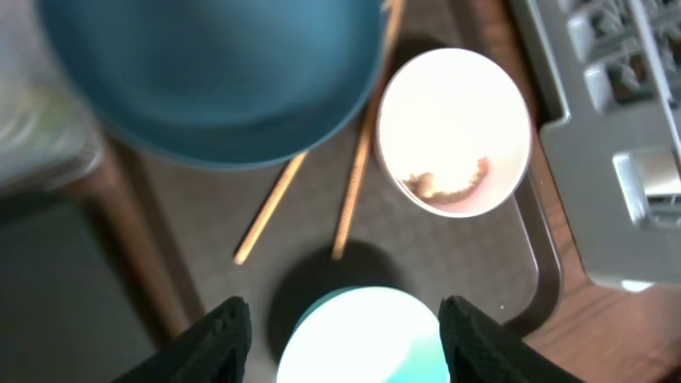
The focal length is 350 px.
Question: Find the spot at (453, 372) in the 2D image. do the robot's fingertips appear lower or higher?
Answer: higher

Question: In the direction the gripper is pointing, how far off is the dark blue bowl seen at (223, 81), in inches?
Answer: ~7.4 inches

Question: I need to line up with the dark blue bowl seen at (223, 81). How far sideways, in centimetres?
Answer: left 8.5 centimetres

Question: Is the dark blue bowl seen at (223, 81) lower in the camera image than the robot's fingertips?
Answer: no

